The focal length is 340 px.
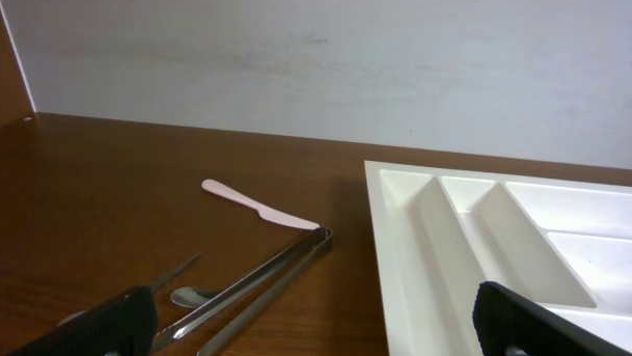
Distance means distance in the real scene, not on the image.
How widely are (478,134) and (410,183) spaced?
10.21 inches

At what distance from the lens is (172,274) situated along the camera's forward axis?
0.315 metres

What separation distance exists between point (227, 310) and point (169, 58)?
1.561 ft

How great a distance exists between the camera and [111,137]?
56.8 cm

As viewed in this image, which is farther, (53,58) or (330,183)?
(53,58)

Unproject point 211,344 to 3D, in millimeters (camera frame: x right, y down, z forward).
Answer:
(-79, 126, 252)

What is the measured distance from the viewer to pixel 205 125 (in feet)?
2.095

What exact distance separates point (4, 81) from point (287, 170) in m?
0.525

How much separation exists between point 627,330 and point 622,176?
47.4 cm

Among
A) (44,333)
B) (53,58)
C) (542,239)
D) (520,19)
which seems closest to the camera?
(44,333)

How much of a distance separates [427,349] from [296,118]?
0.448 metres

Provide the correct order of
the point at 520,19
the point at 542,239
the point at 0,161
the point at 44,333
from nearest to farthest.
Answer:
the point at 44,333 → the point at 542,239 → the point at 0,161 → the point at 520,19

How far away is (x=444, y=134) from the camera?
613 millimetres

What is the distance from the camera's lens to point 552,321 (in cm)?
6.8

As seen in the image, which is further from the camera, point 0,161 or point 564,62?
point 564,62

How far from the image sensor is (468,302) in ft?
0.950

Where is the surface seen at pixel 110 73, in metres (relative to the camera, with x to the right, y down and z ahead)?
(-0.369, -0.188, 0.606)

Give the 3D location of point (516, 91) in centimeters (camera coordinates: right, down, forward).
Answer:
(34.1, -14.7, 56.9)

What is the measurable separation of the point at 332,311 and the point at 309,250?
0.081m

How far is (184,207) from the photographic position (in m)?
0.411

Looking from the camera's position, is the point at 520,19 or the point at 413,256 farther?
the point at 520,19

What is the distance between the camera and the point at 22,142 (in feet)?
1.735

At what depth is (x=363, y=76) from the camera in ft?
1.894
